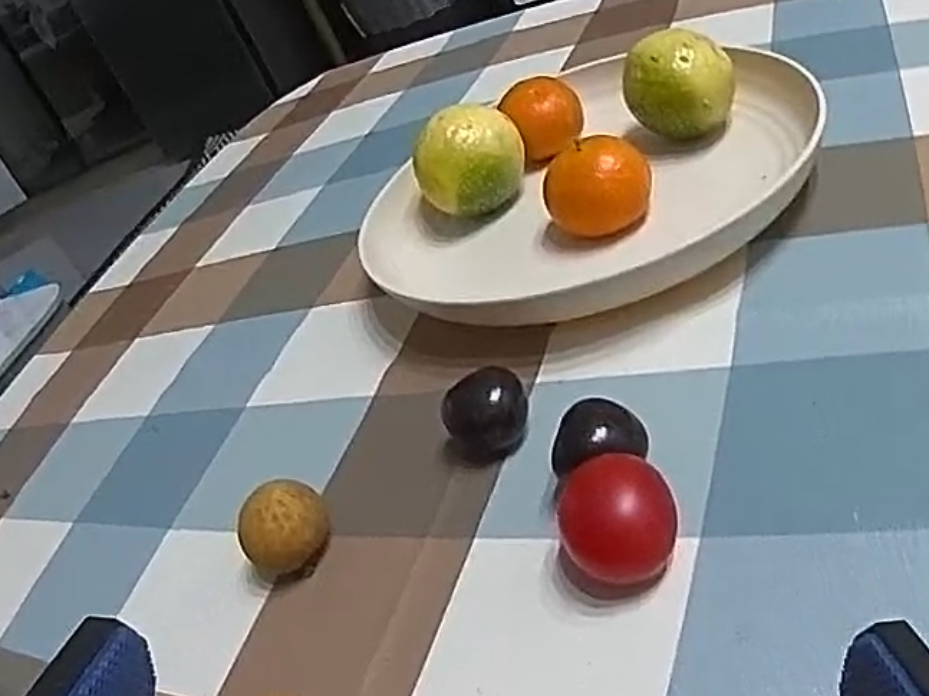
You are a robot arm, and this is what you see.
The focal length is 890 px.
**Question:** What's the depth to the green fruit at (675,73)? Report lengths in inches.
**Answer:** 13.2 in

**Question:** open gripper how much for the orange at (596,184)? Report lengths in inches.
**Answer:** 1.5 in

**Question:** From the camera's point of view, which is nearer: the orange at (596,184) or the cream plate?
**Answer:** the orange

